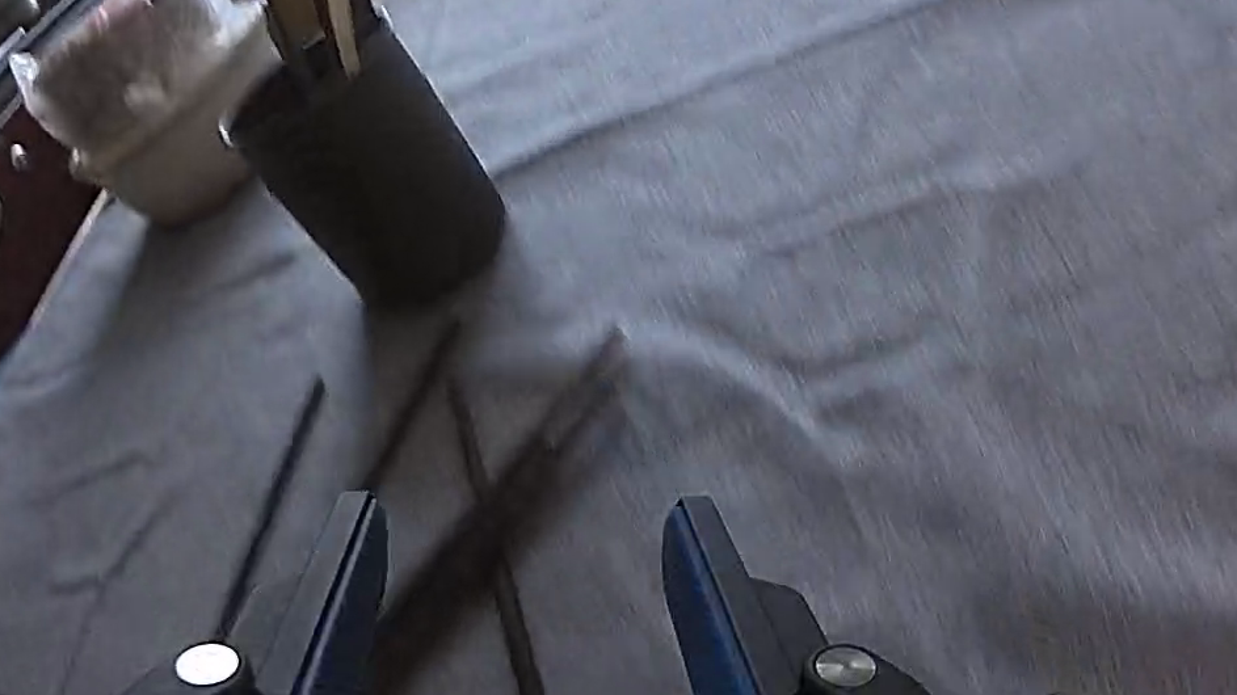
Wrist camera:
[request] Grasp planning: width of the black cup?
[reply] 7.3 centimetres
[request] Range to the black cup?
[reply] 29.0 centimetres
